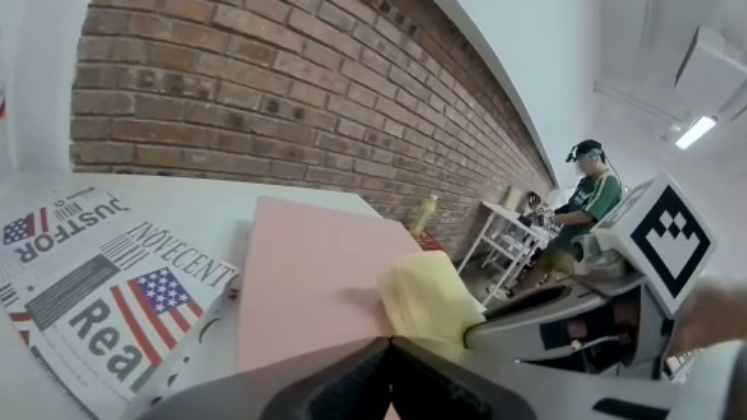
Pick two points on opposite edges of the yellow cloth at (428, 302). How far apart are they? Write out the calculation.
True size ≈ 6.9 cm
Edge pixels: (392, 326), (461, 282)
Size in pixels = sqrt((461 - 392)^2 + (326 - 282)^2) = 82 px
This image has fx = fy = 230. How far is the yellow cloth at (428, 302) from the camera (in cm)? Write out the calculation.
Distance = focal length * true size / size in pixels = 230 * 6.9 / 82 = 19.4 cm
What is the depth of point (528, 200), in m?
2.727
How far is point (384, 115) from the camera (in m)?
0.782
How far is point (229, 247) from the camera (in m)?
0.257
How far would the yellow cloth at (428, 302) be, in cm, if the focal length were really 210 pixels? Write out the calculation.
Distance = focal length * true size / size in pixels = 210 * 6.9 / 82 = 17.7 cm
